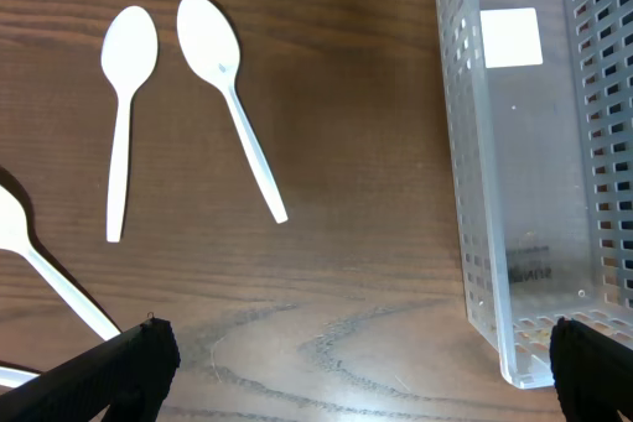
(1) How far am I from the white spoon at pixel (208,40), measured at the fingertips?
Solution: 26.8cm
(2) How much approach distance remains between the fingertips and the white basket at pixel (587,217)?
Solution: 20.2cm
(3) How far do the fingertips need to slide left or right to match up with the white basket?
Solution: right by 17.7cm
(4) How far from the tips of my gripper is the white utensil handle at pixel (258,162)?
Solution: 21.7cm
